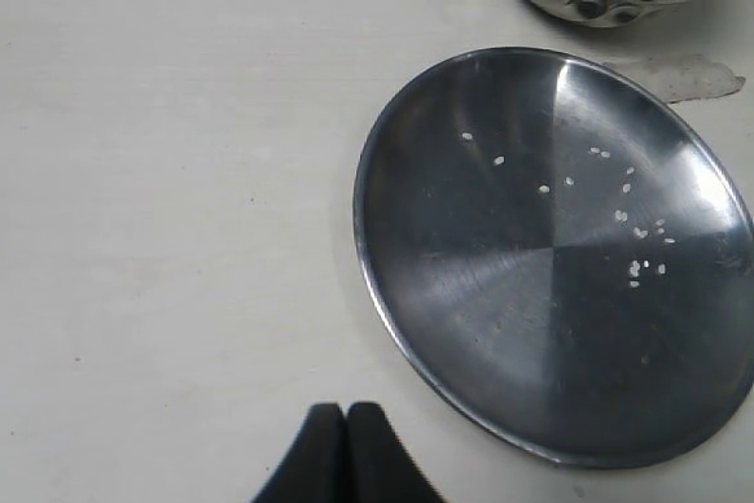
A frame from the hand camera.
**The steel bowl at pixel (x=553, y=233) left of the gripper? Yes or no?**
no

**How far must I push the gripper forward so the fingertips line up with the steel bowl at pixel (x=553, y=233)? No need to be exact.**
8 in

